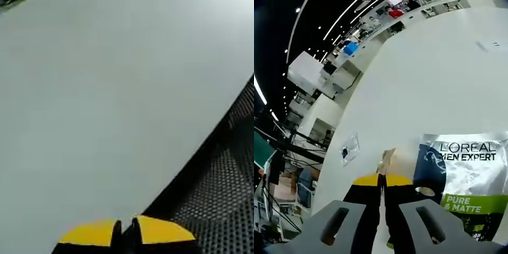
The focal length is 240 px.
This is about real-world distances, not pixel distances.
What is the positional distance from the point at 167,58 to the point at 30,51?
123 millimetres

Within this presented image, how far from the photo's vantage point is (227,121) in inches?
6.86

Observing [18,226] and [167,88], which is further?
[167,88]

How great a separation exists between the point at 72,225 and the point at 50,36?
0.546 feet

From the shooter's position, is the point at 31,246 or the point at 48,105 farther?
the point at 48,105

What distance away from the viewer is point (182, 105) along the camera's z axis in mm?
170

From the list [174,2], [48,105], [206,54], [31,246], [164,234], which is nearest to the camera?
[164,234]

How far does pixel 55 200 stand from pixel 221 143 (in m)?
0.125

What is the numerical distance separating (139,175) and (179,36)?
0.132m

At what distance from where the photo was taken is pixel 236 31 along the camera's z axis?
8.12 inches

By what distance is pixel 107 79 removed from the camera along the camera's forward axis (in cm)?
18.0

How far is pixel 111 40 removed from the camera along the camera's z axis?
0.197m

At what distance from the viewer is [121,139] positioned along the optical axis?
15.9 cm

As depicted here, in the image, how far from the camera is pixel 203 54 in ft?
0.627

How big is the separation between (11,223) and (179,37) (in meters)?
0.204

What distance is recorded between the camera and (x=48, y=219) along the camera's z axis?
0.136 metres

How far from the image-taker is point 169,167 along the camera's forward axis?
0.494 feet

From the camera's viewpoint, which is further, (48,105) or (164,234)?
(48,105)

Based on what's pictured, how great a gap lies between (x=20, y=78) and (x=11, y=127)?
0.150 ft

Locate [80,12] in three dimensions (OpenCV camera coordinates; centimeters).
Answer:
(-4.8, -11.6, 21.6)

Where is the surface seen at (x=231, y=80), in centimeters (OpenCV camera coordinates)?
(8.8, -3.8, 18.0)

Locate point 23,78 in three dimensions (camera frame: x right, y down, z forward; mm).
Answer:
(-87, -40, 181)

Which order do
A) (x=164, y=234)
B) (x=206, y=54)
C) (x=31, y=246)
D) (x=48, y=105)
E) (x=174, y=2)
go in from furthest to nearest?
(x=174, y=2), (x=206, y=54), (x=48, y=105), (x=31, y=246), (x=164, y=234)
